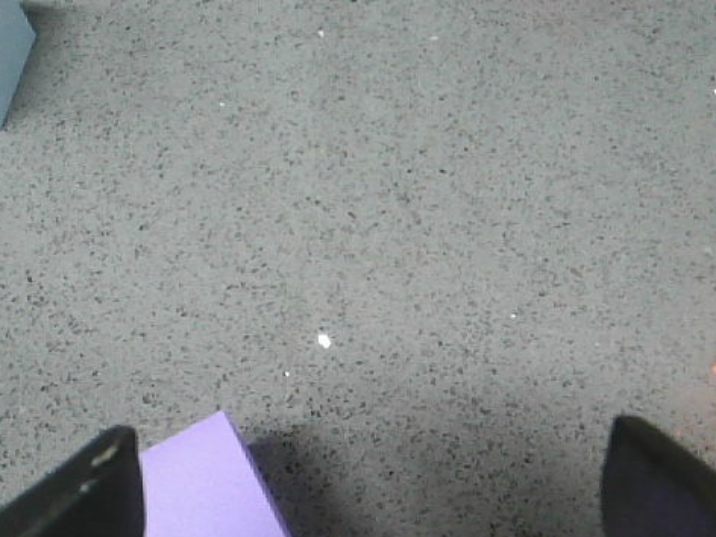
What's the distance from my viewpoint to the spot at (411, 188)? Measure in cm. No need to be exact. Format: JSON
Answer: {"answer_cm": 35}
If you measured from the camera, would the spot at (542, 521) or the spot at (246, 153) be closer? Format: JSON
Answer: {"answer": "spot at (542, 521)"}
how far away is the spot at (295, 331) from the camera in this shot
Measure in cm. No need to be exact. Format: JSON
Answer: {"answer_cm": 32}
From the spot at (213, 387), how far is the spot at (246, 153)? Measure in cm. No need to be exact. Format: JSON
Answer: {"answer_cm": 12}
Which has the larger distance to the camera, the spot at (425, 402) or the spot at (125, 105)? Format: JSON
Answer: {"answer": "spot at (125, 105)"}
distance camera the spot at (213, 387)
Measure in cm. No need to be exact. Format: JSON
Answer: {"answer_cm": 31}
